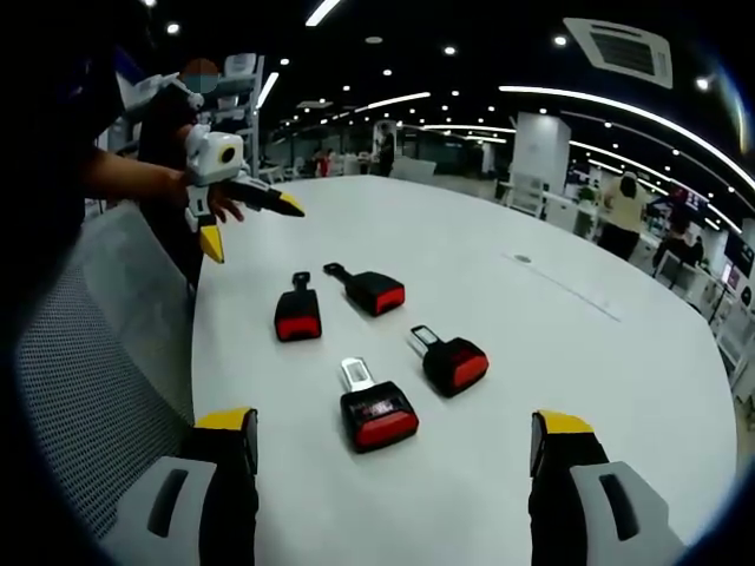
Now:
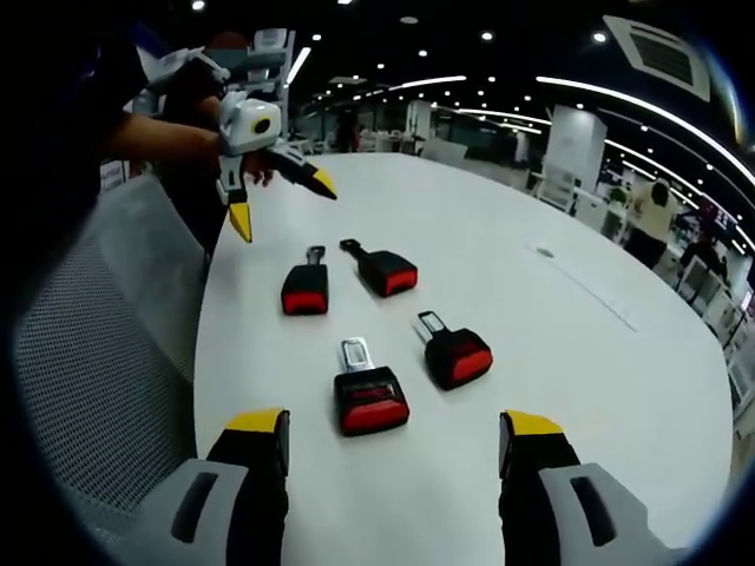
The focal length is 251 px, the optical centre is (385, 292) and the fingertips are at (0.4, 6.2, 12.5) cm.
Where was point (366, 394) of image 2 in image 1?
[374, 409]
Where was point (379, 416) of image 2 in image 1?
[390, 429]
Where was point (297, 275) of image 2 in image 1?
[287, 302]
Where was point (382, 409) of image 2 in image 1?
[392, 422]
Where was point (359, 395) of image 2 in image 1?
[367, 411]
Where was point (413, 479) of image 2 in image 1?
[432, 485]
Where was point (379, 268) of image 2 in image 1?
[367, 288]
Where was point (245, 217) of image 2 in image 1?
[217, 239]
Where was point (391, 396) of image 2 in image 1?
[399, 409]
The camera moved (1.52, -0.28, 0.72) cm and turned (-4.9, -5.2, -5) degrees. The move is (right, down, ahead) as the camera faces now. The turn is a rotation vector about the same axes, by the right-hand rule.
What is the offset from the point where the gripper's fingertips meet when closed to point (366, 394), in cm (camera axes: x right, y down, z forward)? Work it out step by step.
Same point in image 1: (374, 409)
Lens distortion: small
Without the rotation = (374, 409) rotated by (4.9, 5.2, 5) degrees = (388, 383)
Parallax in x = 388 - 366 = 22 px
Pixels from centre = 388 - 385 = 3 px
Depth = (focal length * move right - pixels from centre * move ahead) / parallax = (251 * 1.52 - 3 * 0.72) / 22 = (381.52 - 2.16) / 22 = 379.36 / 22 = 17.2 cm
Right of the camera ≈ -1.4 cm
Down from the camera ≈ 7.5 cm
From the fingertips = (right, down, depth) - fingertips = (-1.4, 7.5, 17.2) - (0.4, 6.2, 12.5) = (-1.8, 1.3, 4.7) cm
Is that point where the fingertips would close? no
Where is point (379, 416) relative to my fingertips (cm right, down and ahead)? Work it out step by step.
Same point in image 1: (390, 429)
Lens distortion: significant, but it mostly cancels in the depth
Without the rotation = (390, 429) rotated by (4.9, 5.2, 5) degrees = (402, 404)
Parallax in x = 402 - 379 = 23 px
Pixels from centre = 402 - 385 = 17 px
Depth = (focal length * move right - pixels from centre * move ahead) / parallax = (251 * 1.52 - 17 * 0.72) / 23 = (381.52 - 12.24) / 23 = 369.28 / 23 = 16.1 cm
Right of the camera ≈ -0.4 cm
Down from the camera ≈ 8.8 cm
From the fingertips = (right, down, depth) - fingertips = (-0.4, 8.8, 16.1) - (0.4, 6.2, 12.5) = (-0.8, 2.6, 3.6) cm
Is that point where the fingertips would close? no
